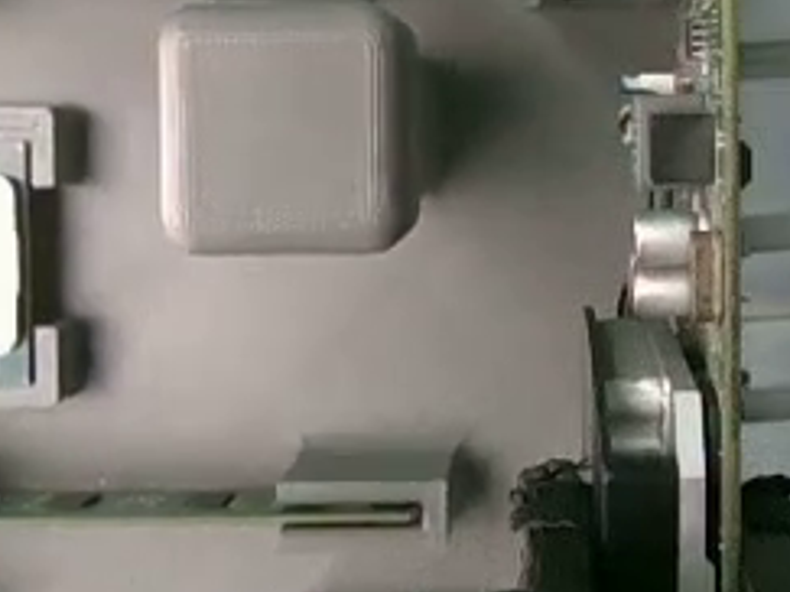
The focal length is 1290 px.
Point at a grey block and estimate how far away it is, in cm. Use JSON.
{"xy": [287, 95], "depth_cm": 14.7}
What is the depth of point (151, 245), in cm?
28.5
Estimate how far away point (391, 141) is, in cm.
14.8
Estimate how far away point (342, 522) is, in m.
0.263
